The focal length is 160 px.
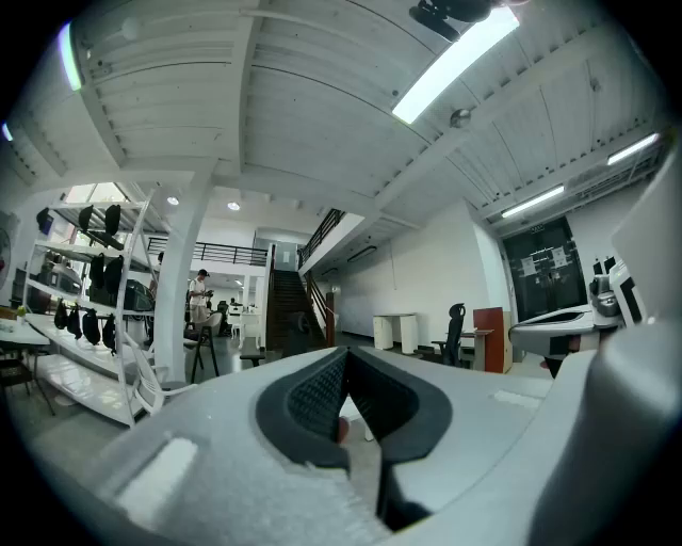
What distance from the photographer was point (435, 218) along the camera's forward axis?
9.108 ft

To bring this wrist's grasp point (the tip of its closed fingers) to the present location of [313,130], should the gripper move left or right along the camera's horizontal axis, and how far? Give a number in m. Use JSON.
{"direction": "left", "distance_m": 0.309}

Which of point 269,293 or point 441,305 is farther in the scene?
point 269,293

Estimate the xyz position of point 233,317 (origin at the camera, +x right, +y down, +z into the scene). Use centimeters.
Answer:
(-302.1, 134.6, 386.5)

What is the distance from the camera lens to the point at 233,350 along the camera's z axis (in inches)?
102.82

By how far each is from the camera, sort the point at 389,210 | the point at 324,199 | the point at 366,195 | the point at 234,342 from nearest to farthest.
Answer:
the point at 324,199 → the point at 366,195 → the point at 389,210 → the point at 234,342

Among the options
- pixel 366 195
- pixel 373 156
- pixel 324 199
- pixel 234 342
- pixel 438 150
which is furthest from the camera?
pixel 234 342

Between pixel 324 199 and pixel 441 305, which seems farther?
pixel 441 305

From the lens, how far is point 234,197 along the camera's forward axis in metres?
3.319

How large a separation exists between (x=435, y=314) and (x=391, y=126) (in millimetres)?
2861

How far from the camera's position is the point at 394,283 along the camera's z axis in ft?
11.702

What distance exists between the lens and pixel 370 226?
330.6cm

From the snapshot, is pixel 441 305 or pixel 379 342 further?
pixel 379 342

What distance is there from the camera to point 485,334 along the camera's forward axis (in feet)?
5.283

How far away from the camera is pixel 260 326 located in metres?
3.165

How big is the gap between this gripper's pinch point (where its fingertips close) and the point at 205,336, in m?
2.106

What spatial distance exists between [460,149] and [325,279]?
194.49 inches

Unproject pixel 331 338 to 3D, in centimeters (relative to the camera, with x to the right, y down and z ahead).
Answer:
(-25.2, 162.4, 355.4)

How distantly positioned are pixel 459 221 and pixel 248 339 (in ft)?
16.882

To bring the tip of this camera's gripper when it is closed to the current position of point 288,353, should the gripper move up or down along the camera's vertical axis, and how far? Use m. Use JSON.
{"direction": "down", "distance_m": 0.725}

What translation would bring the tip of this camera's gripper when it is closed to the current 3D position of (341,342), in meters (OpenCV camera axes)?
(-0.040, 1.847, 3.790)

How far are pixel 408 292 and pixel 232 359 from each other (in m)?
3.489

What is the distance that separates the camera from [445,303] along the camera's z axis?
8.005 ft

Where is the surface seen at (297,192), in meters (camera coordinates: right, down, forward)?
(-0.597, -1.017, 1.977)

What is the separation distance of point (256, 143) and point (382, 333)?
3.747 metres

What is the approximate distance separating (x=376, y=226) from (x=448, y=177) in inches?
66.95

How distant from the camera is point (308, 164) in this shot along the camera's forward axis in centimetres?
180.7
